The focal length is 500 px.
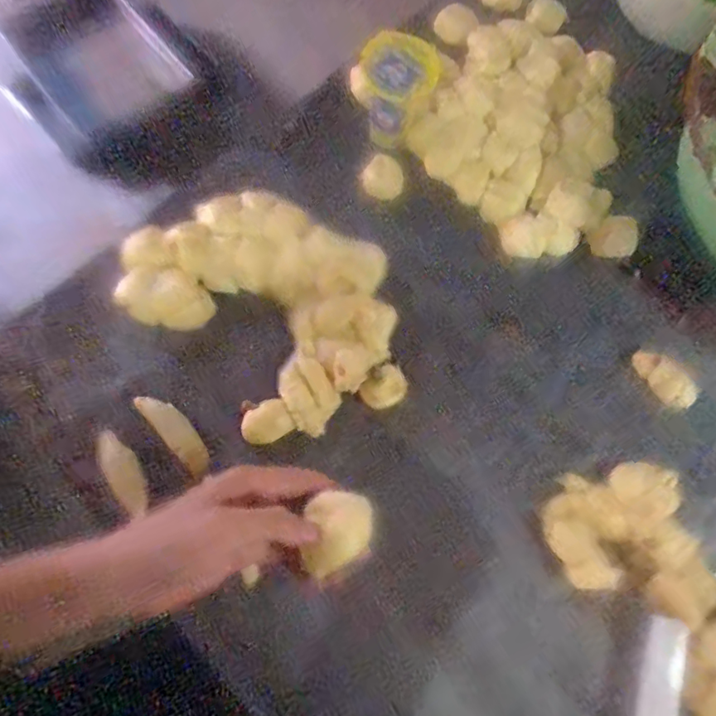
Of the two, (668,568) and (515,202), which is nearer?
(668,568)

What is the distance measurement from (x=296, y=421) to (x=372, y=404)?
2.74 inches

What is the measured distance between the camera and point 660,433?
465 millimetres

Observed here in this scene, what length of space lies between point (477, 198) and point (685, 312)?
229mm

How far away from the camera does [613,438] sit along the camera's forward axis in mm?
456

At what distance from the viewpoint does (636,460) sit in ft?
1.481

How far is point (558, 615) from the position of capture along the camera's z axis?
0.415m

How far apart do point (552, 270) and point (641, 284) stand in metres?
0.086

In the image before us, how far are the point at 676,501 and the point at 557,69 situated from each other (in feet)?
1.466

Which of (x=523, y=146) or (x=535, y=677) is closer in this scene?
(x=535, y=677)

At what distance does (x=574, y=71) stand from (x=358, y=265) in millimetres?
317

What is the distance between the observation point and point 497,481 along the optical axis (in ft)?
1.471

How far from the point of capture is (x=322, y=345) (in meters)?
0.457

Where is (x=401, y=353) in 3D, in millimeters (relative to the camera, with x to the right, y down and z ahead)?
(40, -4, 460)

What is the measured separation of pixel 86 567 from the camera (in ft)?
0.914

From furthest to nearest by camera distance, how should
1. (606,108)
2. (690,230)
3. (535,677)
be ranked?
(606,108) → (690,230) → (535,677)

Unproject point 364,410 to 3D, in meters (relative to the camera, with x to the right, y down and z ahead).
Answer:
(0.006, 0.048, 0.456)

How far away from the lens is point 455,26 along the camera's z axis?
57.4 cm

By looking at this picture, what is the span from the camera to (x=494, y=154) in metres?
0.514

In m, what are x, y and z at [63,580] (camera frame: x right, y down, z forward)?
(-0.162, 0.122, 0.277)

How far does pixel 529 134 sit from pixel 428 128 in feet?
0.339

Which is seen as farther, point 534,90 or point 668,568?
point 534,90

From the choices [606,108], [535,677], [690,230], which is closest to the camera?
[535,677]
